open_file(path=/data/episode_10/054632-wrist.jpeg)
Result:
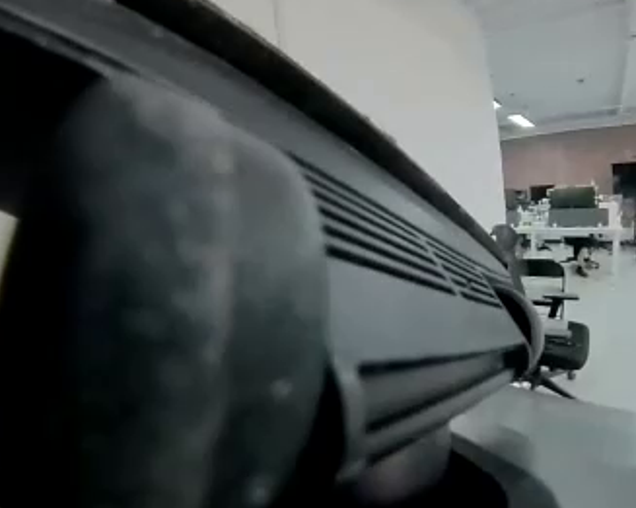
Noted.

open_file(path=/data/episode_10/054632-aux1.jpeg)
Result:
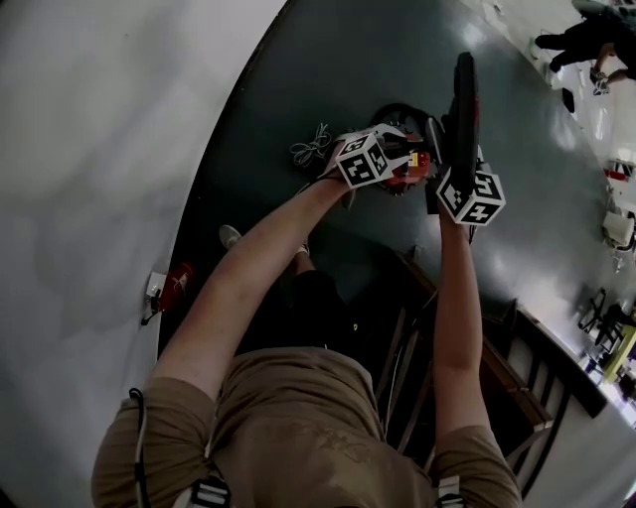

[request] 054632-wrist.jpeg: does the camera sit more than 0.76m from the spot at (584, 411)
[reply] yes
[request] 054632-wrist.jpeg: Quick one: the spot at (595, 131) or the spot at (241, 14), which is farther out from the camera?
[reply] That's the spot at (595, 131).
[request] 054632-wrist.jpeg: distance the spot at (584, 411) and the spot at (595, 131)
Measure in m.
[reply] Approximately 5.59m.
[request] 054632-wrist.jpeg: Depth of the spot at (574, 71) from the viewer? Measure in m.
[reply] The camera is 2.64m from the spot at (574, 71).
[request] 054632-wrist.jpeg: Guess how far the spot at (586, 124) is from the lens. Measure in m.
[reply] 3.82m or so.
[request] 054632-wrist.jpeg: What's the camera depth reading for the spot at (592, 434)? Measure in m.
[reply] Looks like 0.86m.
